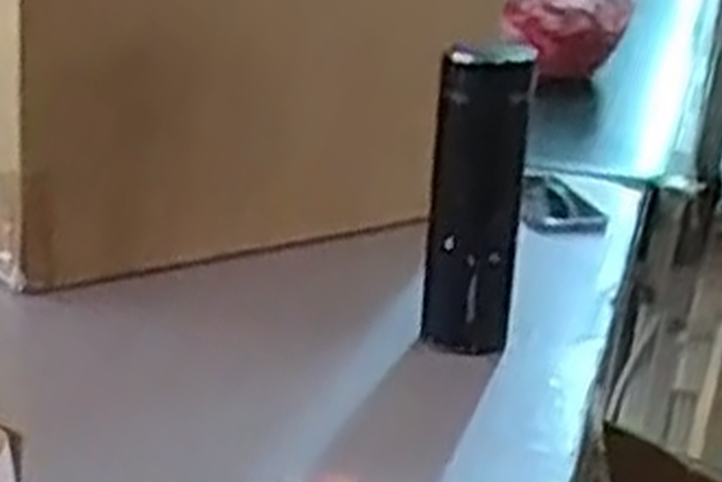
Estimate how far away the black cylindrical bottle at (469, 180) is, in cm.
98.1
